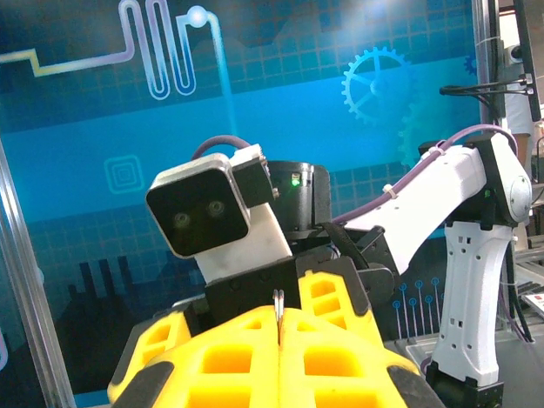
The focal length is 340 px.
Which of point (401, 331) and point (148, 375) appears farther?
point (401, 331)

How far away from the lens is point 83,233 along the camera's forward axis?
2.401 ft

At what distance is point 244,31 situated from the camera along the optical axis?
66.7cm

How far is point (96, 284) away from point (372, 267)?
68.5cm

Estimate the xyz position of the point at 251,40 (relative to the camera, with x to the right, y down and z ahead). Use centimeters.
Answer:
(-4.1, -32.5, 67.0)

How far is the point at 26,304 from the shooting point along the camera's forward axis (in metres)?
0.72

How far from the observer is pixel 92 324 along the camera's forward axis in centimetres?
76.6

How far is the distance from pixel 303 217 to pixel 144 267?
598 mm

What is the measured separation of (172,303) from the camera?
2.482 ft

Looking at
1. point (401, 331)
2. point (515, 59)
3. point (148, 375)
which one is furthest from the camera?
point (401, 331)

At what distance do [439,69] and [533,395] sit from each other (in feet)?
2.01

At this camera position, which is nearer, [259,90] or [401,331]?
[259,90]

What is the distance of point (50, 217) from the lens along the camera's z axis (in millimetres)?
726

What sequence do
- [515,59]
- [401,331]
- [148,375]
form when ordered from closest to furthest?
[148,375] < [515,59] < [401,331]

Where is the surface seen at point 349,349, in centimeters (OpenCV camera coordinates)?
(1.6, 3.0, 6.9)

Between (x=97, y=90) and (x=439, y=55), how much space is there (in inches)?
27.31

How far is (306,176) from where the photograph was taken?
248 millimetres

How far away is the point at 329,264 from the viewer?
157 millimetres

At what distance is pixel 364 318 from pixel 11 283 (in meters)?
0.84

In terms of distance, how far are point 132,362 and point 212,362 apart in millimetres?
85

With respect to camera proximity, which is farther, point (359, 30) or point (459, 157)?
point (359, 30)

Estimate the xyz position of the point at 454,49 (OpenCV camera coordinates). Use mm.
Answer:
(369, -313, 675)

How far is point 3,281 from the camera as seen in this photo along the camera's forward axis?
0.69 metres
